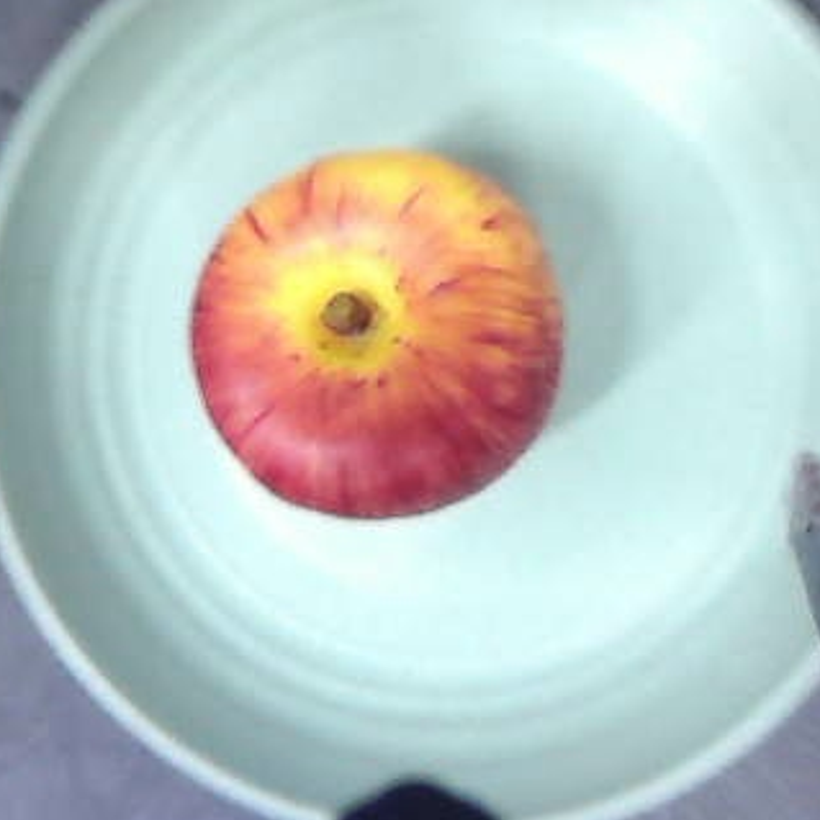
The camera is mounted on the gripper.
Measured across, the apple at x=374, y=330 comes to 6.4 cm.
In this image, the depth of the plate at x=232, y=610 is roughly 26.0 cm.
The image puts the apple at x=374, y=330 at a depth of 19.4 cm.
